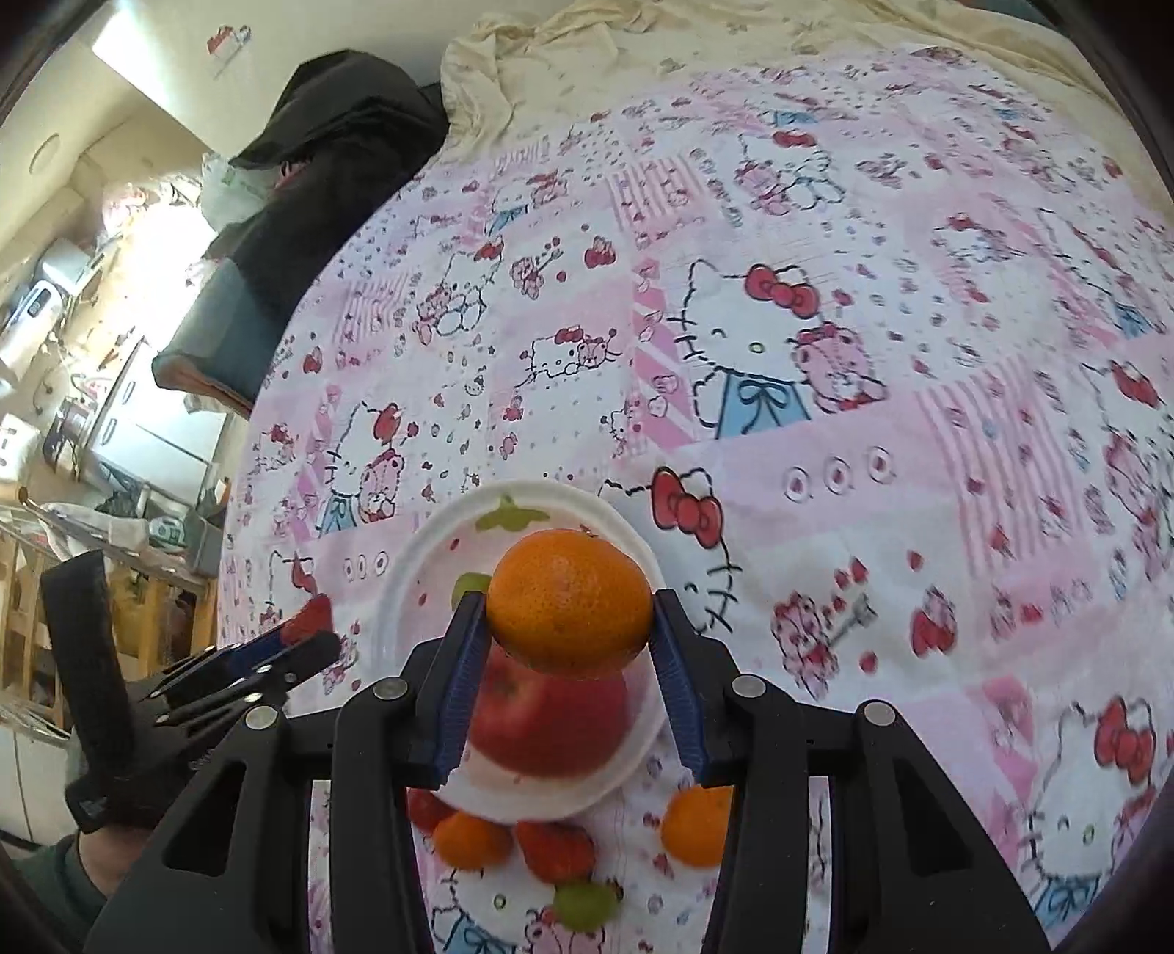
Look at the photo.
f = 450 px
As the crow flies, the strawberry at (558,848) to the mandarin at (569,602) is 0.162 m.
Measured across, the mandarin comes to 0.041 m.
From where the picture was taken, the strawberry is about 0.168 m away.
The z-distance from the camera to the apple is 0.170 m.
